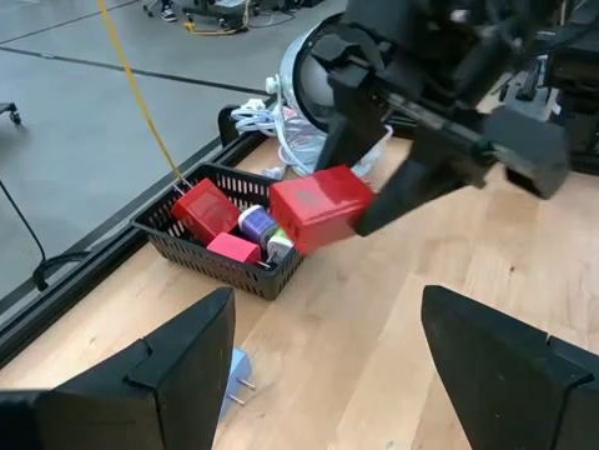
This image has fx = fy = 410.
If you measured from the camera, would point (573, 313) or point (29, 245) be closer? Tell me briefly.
The closer one is point (573, 313).
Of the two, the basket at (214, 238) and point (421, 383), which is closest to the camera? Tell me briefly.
The closer one is point (421, 383).
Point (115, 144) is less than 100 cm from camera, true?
no
